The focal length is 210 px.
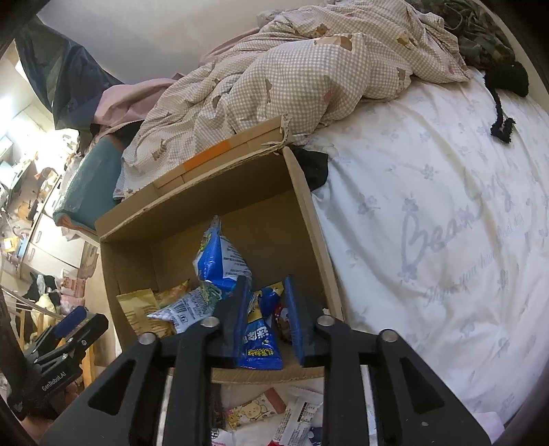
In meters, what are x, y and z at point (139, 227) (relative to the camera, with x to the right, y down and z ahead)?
(-0.161, 0.000, 0.234)

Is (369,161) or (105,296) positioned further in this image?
(105,296)

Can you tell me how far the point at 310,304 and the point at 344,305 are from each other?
0.466 feet

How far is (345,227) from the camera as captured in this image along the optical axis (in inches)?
9.96

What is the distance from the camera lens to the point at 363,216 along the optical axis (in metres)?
0.244

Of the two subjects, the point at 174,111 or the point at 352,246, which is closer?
the point at 352,246

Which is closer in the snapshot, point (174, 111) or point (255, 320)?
point (255, 320)

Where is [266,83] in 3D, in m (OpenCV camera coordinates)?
(0.001, -0.262, 0.318)

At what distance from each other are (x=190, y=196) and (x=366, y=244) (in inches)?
7.96

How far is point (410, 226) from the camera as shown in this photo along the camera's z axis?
207mm

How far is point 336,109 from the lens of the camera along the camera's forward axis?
1.013ft

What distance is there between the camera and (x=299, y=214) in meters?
0.247

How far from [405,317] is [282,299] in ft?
0.470

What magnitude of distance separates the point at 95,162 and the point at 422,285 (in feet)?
2.961

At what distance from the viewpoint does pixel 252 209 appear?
10.49 inches

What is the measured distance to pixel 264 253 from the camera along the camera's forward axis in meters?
0.256

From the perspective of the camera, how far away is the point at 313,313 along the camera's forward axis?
84mm

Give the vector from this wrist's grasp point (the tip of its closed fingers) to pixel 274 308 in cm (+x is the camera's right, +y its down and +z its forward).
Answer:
(0.9, 5.3, 9.6)

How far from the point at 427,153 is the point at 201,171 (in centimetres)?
37.4

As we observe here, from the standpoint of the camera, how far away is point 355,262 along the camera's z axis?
0.229 m

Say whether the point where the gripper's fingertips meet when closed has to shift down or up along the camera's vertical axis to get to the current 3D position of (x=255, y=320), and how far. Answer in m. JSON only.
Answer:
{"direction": "down", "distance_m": 0.050}

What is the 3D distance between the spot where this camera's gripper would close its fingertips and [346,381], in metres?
0.086

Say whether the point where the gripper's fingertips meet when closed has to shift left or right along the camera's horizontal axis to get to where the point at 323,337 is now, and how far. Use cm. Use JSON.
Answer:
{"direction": "right", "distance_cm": 2.1}

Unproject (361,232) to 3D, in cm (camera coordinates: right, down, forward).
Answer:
(11.6, 0.5, 23.8)

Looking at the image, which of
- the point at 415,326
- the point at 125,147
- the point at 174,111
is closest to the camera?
the point at 415,326

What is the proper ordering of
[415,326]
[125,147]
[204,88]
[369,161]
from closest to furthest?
[415,326], [369,161], [204,88], [125,147]

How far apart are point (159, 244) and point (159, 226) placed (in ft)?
0.258
